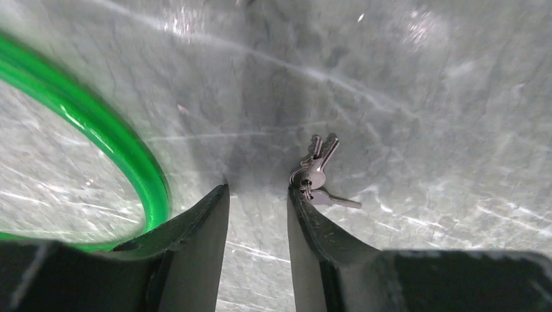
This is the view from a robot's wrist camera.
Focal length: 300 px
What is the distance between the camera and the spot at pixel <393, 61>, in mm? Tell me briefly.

Approximately 98 millimetres.

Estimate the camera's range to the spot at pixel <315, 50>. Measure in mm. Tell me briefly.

It's roughly 98 millimetres from the lens.

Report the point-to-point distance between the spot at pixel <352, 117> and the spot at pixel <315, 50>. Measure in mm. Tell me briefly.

That's roughly 31 millimetres.

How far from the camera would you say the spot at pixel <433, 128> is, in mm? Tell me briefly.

That's 116 millimetres.

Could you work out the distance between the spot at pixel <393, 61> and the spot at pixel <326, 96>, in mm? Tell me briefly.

25 millimetres

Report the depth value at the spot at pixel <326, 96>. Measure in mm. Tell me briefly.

Maybe 110 millimetres.

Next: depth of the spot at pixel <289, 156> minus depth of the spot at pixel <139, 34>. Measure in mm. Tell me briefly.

35 millimetres more distance.

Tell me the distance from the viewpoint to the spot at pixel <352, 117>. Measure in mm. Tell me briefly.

115 millimetres, roughly.

